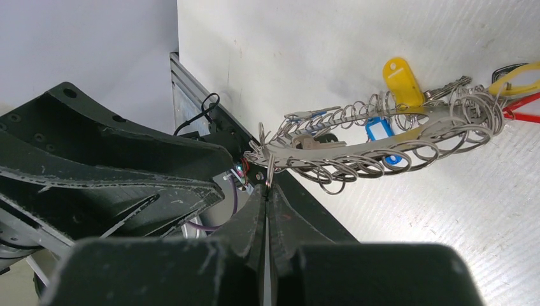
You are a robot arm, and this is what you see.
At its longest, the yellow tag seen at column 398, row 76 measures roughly 43 millimeters.
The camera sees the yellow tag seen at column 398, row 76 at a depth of 223 millimeters.
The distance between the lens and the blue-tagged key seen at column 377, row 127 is 251 millimeters.
